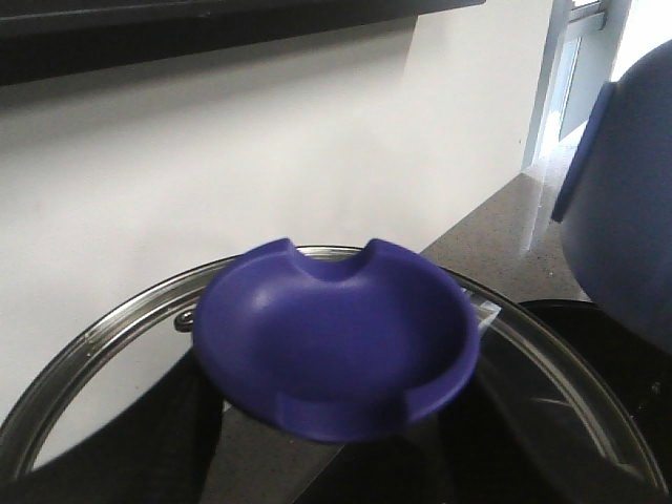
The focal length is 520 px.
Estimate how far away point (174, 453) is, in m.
0.078
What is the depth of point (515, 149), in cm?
83.5
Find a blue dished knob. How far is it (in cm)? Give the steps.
Position in the image: (336, 342)
Edges: (193, 339), (479, 342)
Size in pixels = √((479 - 193)² + (342 - 339)²) = 286 px
Real size ≈ 5.2 cm
Depth = focal length · real size / size in pixels = 520 · 5.2 / 286 = 9.5 cm
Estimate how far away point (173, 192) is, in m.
0.325
